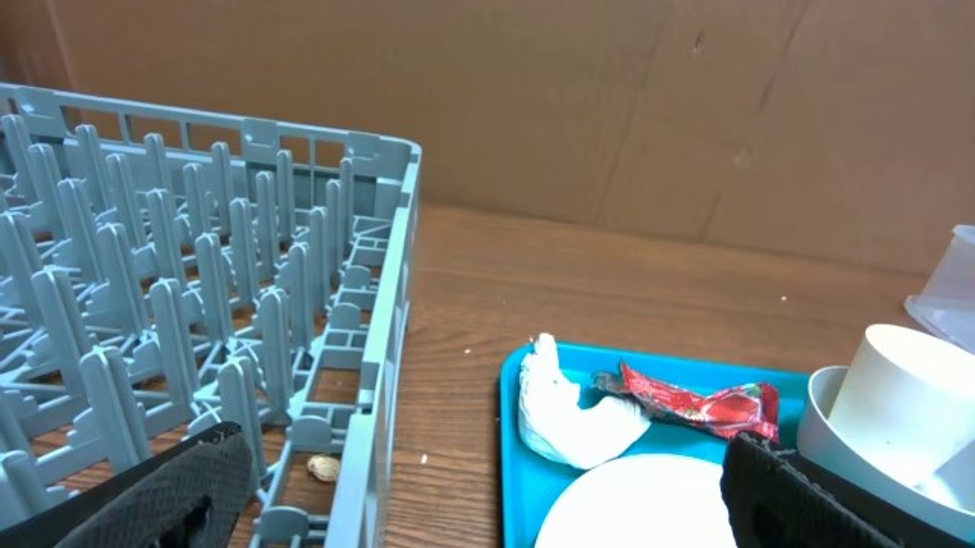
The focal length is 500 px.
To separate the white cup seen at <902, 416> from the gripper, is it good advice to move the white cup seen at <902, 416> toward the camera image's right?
yes

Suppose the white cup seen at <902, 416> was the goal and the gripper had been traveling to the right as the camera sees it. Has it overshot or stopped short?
stopped short

